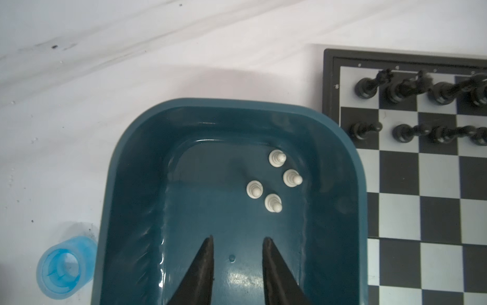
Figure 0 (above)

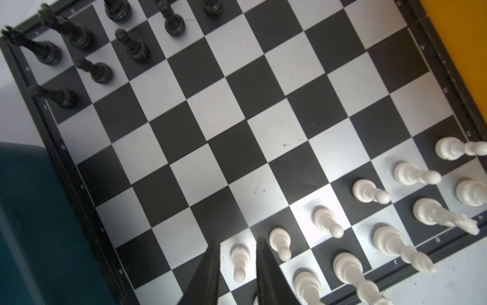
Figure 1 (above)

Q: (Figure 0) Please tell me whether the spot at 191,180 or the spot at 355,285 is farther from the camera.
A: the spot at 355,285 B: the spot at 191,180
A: B: the spot at 191,180
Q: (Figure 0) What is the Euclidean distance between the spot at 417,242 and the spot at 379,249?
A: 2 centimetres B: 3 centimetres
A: B: 3 centimetres
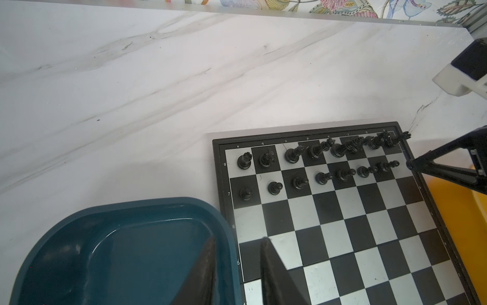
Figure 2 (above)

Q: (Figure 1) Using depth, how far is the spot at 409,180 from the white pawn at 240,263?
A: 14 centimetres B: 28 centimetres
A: A: 14 centimetres
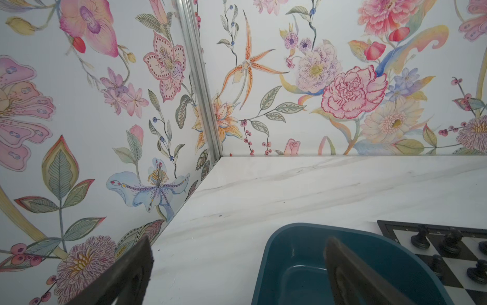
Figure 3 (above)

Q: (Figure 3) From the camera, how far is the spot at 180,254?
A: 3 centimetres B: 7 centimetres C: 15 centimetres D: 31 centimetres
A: D: 31 centimetres
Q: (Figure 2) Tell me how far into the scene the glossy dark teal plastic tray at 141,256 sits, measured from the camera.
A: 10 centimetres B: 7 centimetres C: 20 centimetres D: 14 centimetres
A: C: 20 centimetres
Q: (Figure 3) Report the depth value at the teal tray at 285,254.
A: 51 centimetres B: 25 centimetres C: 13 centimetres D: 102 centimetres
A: B: 25 centimetres
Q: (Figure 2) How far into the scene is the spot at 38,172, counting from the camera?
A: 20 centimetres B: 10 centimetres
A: A: 20 centimetres
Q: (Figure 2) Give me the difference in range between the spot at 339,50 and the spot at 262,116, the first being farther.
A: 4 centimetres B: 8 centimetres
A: B: 8 centimetres
